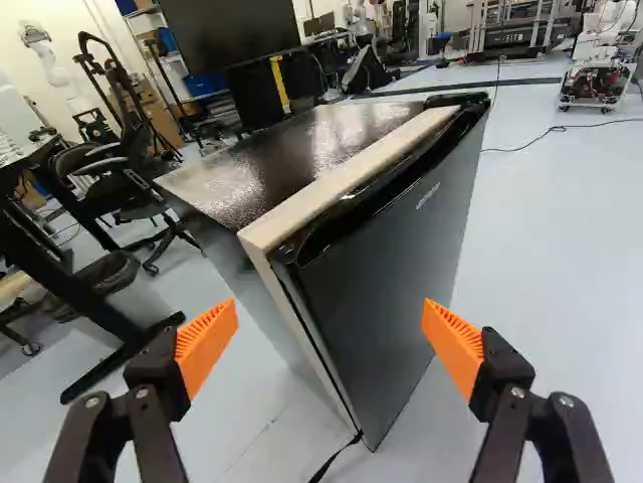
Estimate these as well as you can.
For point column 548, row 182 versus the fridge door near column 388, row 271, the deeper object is point column 548, row 182.
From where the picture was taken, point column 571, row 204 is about 1.30 metres away.
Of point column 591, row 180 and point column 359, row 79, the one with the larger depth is point column 359, row 79.
